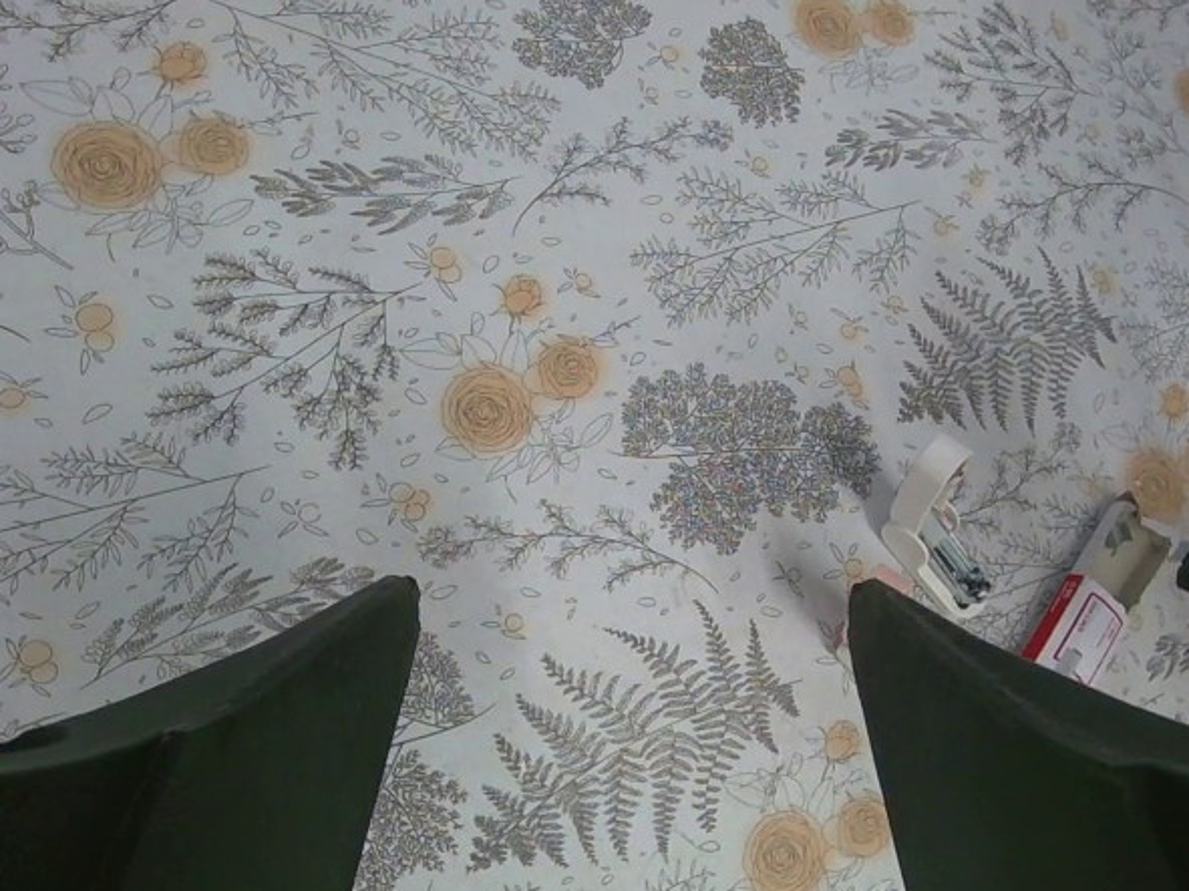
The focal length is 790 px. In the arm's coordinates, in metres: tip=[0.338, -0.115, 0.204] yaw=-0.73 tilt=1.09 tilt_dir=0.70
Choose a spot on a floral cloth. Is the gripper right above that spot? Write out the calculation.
Floral cloth: pixel (570, 312)
Going straight down, the gripper lands at: (514, 622)
Error right in the picture ≈ 0.020 m
Error up in the picture ≈ 0.140 m
Picture right, in the arm's axes = (cos(yaw), sin(yaw)) = (cos(-0.73), sin(-0.73)) = (0.745, -0.667)
Picture up, in the arm's axes = (-sin(yaw), cos(yaw)) = (0.667, 0.745)
Move = error right * picture right + error up * picture up = 0.020 * (0.745, -0.667) + 0.140 * (0.667, 0.745) = (0.108, 0.091) m
Target = tip + move = (0.338, -0.115) + (0.108, 0.091) = (0.446, -0.024) m
Length of the move = sqrt(0.108^2 + 0.091^2) = 0.141 m
Lined up (within 0.02 m)? 0.141 >= 0.02, so no
